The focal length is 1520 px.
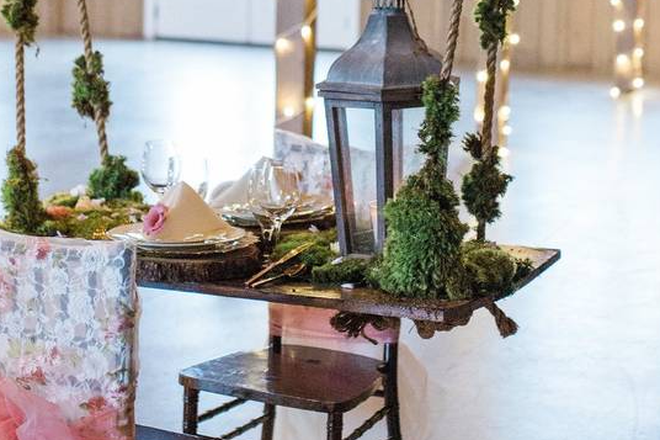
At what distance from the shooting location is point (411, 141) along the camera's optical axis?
2.76 metres

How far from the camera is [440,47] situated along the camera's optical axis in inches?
520

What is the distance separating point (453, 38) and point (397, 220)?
331 millimetres

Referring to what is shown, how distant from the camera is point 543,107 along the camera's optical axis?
34.1 feet

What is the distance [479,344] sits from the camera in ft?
16.4

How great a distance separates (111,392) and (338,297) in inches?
17.0

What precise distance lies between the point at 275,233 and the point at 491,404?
1.62 meters

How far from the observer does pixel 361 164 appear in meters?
2.77

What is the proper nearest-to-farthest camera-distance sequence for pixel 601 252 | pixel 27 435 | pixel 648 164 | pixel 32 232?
pixel 27 435 < pixel 32 232 < pixel 601 252 < pixel 648 164

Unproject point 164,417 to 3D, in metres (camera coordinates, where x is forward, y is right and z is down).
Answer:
(4.18, -0.45, 0.54)

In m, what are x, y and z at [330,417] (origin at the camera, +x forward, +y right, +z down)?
(2.96, 0.00, 0.38)

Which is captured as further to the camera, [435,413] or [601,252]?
[601,252]

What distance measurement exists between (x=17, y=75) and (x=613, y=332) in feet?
8.80

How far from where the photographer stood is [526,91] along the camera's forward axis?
11.3 metres

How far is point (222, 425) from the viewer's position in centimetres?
412

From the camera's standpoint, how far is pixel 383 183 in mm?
2730

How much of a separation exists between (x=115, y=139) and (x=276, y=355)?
548cm

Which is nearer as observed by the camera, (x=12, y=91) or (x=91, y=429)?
(x=91, y=429)

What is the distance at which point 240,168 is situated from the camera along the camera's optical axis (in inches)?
302

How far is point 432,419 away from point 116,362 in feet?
6.13

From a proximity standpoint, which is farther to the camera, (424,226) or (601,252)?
(601,252)

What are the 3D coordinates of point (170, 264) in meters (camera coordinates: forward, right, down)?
(2.69, -0.28, 0.08)

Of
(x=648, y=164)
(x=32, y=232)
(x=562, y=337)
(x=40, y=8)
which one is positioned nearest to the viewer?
(x=32, y=232)
